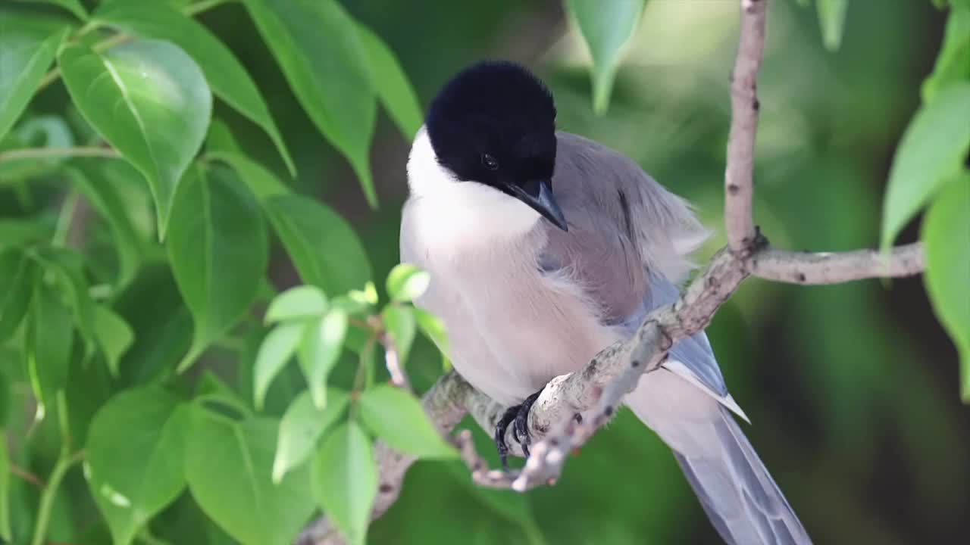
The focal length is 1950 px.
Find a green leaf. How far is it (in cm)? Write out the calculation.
Pixel: (217, 252)
Endpoints: (186, 369), (218, 166)
Size in pixels = sqrt((218 - 186)^2 + (369 - 166)^2) = 206 px
Actual size: about 5.3 cm
Depth = focal length * actual size / size in pixels = 1950 * 5.3 / 206 = 50.2 cm
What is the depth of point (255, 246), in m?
0.51
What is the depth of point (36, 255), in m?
0.51
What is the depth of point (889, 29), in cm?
73.4
